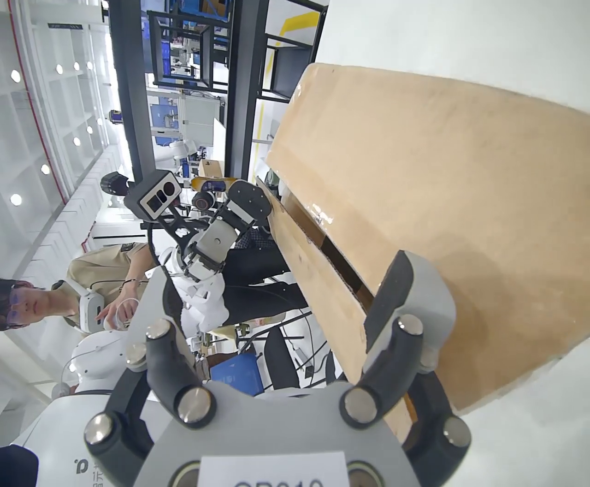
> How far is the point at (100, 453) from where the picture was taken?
0.05 m.
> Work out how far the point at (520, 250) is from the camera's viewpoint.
The camera is 0.08 m from the point at (520, 250).
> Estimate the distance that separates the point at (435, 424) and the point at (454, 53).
About 0.37 m apart.
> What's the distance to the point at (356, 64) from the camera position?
The camera is 0.39 m from the point at (356, 64).
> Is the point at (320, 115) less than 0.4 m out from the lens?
Yes
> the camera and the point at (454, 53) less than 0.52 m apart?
Yes
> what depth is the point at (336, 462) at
Its depth is about 0.05 m.
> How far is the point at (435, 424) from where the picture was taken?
0.06 m from the camera.
